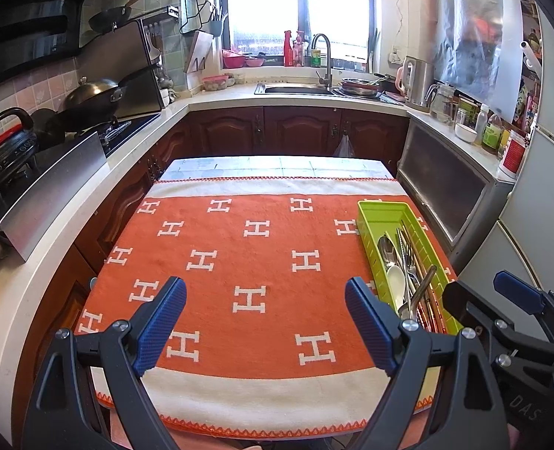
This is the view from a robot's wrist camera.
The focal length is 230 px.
the point at <349, 181> camera depth: 0.562 metres
the point at <362, 128> or the point at <434, 166> in front: The point at <434, 166>
depth to the point at <292, 131>: 1.013 metres
the point at <284, 140> z-depth: 1.040 metres
the point at <209, 70> z-depth: 1.128 metres
camera-to-point at <401, 39> distance: 1.080 metres
the point at <292, 131> distance from the point at <209, 70>: 0.713 metres
